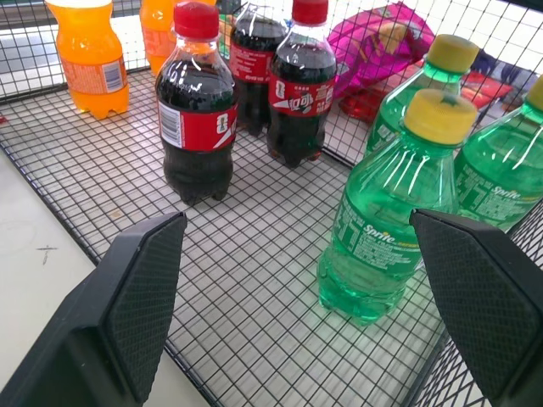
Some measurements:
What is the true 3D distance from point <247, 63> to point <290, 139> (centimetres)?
Roughly 8.6 cm in a straight line.
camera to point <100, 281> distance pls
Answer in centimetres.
Somewhere near 6.4 cm.
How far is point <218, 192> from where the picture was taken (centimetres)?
It's about 30.8 cm away.
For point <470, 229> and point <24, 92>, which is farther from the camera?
Point <24, 92> sits farther back.
